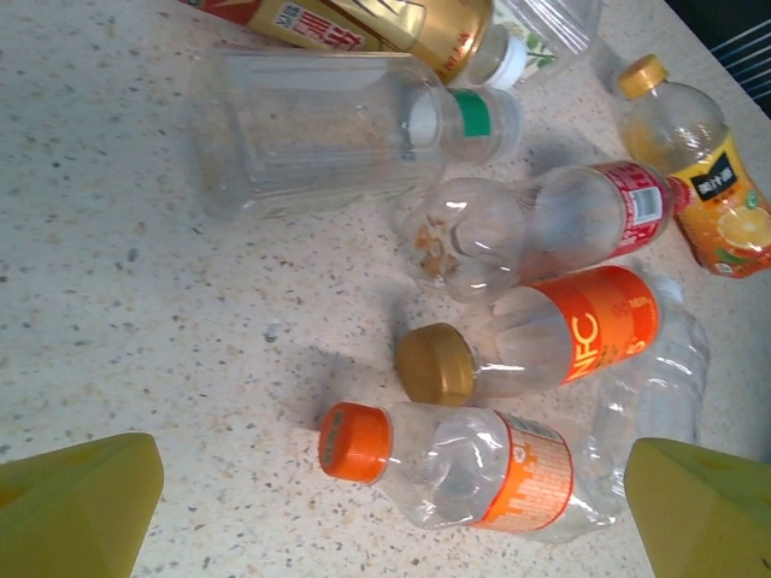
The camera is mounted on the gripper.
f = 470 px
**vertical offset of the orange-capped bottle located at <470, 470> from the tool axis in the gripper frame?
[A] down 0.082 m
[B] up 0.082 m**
A

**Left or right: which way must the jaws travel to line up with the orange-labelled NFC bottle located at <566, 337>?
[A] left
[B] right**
B

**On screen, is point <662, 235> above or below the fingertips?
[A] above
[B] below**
A

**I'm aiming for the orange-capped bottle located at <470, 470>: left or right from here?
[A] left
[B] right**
B

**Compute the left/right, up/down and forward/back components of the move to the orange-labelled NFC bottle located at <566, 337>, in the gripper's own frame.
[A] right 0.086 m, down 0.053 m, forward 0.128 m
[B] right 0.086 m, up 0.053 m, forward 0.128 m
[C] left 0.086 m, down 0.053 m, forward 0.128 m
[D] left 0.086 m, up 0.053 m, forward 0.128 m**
A

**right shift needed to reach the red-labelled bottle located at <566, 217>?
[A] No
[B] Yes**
B

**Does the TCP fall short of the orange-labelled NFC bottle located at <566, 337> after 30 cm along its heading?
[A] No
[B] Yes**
A

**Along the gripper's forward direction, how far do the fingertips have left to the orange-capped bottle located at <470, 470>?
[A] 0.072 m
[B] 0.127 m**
A

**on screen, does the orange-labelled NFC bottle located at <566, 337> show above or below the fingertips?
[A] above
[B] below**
A

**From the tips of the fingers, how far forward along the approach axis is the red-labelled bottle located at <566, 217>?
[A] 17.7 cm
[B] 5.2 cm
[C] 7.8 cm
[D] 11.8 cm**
A

